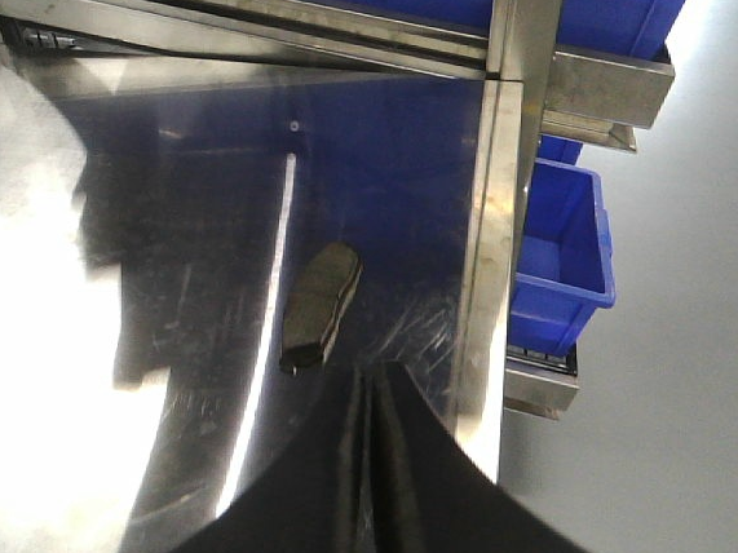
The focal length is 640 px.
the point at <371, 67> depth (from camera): 69.5 centimetres
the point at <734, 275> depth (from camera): 156.0 centimetres
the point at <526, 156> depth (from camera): 68.8 centimetres
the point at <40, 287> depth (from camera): 45.5 centimetres
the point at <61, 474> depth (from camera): 35.1 centimetres
